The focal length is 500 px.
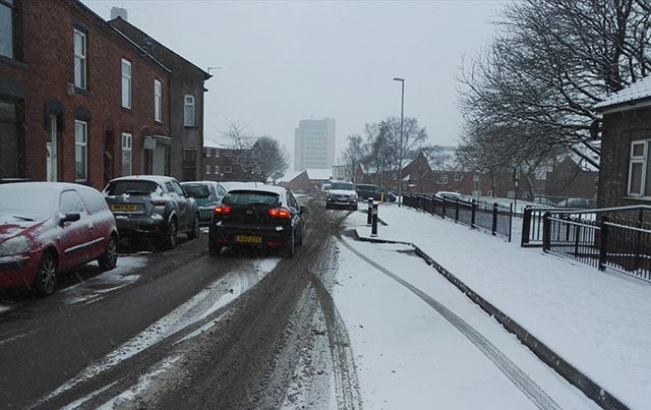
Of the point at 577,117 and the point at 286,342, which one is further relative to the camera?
the point at 577,117

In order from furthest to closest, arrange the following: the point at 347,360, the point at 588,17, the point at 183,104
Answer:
the point at 183,104 > the point at 588,17 > the point at 347,360

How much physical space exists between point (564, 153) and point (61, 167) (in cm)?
2092

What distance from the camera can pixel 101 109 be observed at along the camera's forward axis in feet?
57.2

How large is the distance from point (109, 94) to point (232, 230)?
1066cm

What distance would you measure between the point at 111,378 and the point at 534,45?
19828 mm

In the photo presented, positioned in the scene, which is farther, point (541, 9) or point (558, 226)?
point (541, 9)

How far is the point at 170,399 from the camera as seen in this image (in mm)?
3930

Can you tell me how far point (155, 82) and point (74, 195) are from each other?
17.3 meters

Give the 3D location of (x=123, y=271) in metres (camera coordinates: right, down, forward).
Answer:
(-3.71, 1.22, 9.13)

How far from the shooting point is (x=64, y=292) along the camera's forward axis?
7340 millimetres

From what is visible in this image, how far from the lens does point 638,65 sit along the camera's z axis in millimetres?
19281

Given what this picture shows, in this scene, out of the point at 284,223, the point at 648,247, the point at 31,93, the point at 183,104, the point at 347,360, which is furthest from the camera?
the point at 183,104

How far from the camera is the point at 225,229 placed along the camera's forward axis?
10.6m

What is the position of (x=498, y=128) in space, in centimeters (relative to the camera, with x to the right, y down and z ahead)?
(733, -322, 2100)

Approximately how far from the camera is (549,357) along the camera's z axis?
495cm

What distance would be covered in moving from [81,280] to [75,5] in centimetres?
1057

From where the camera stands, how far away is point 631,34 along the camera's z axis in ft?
61.8

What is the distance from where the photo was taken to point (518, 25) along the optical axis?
805 inches

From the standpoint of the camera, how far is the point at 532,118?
1992 cm

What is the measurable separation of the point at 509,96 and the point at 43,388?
1958cm

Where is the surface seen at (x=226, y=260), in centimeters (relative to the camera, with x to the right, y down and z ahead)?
(-208, 117, 1041)
